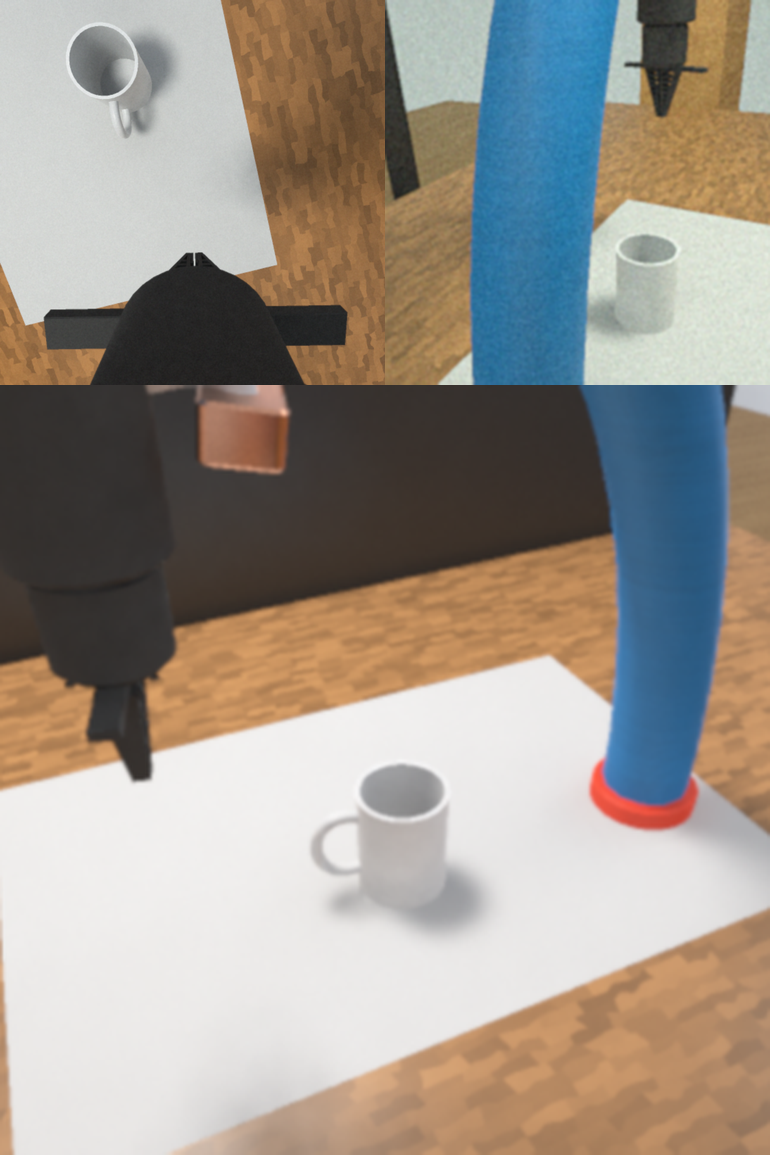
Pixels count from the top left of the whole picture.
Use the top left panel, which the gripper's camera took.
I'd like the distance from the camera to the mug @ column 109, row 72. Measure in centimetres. 32.3 cm, roughly.
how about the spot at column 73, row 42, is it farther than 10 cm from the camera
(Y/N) Y
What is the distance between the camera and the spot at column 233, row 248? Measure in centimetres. About 36.7 cm.
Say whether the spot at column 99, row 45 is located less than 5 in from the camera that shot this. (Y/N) N
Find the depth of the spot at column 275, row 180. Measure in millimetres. Close to 352 mm.
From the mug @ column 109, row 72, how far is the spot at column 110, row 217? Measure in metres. Best guess: 0.192 m.
